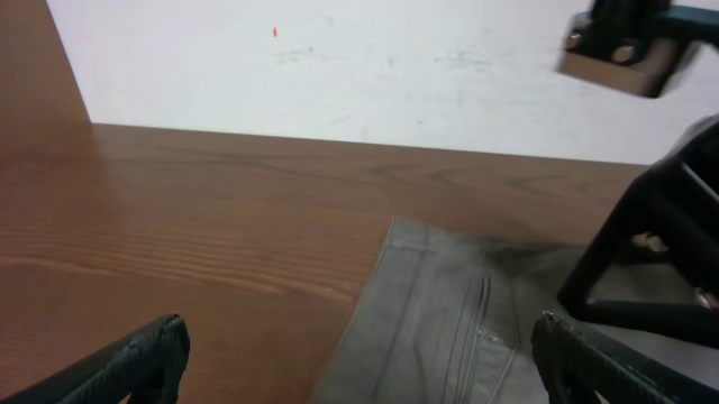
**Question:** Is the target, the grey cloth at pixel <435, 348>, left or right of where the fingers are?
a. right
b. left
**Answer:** a. right

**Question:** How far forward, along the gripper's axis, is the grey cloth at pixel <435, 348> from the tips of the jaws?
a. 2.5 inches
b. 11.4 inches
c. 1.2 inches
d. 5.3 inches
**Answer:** d. 5.3 inches

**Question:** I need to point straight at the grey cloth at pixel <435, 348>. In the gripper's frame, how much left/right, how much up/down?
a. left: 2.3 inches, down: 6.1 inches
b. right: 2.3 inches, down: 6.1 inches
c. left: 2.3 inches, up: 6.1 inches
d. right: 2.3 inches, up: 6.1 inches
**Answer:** b. right: 2.3 inches, down: 6.1 inches

